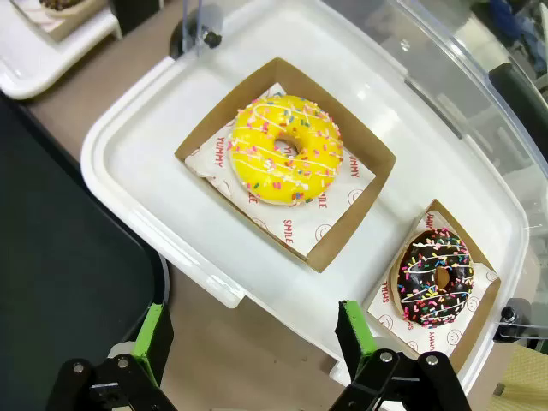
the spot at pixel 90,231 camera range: 251 mm
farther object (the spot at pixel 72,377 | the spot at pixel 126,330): the spot at pixel 126,330
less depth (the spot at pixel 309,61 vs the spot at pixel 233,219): the spot at pixel 233,219
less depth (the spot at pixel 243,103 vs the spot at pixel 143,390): the spot at pixel 143,390
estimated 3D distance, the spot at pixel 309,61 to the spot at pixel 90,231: 270 mm
